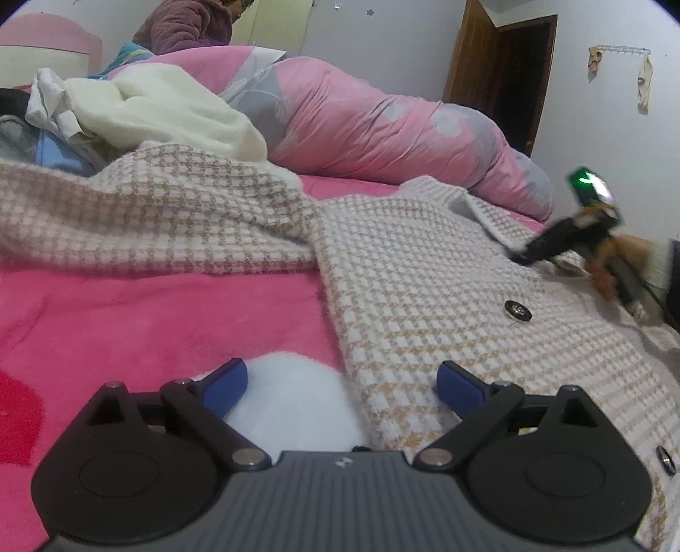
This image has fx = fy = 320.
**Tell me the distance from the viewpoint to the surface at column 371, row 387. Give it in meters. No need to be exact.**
0.14 m

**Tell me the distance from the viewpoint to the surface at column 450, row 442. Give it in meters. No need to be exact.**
0.07 m

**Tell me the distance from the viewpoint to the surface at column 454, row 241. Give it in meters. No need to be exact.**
0.36 m

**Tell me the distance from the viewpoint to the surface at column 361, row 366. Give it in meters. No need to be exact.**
0.15 m

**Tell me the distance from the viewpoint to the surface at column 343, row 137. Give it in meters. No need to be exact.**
0.60 m

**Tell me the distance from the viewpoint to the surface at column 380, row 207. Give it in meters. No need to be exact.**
0.41 m

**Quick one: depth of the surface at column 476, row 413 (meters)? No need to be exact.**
0.08 m

